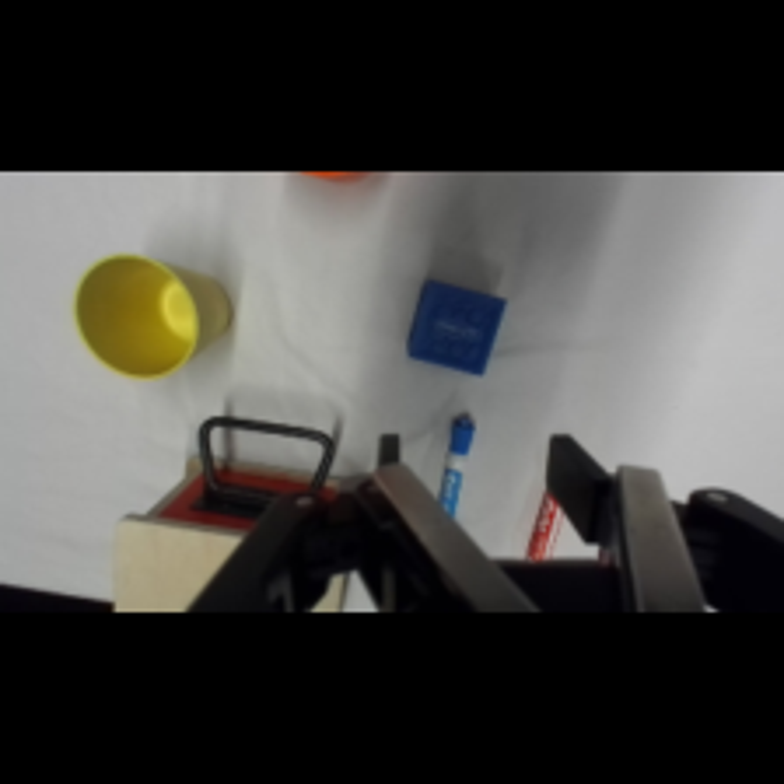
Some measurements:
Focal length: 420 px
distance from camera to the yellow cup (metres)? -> About 0.321 meters
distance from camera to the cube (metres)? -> About 0.283 meters
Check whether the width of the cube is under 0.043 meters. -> No
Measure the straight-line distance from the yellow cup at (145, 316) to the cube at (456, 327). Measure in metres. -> About 0.234 meters
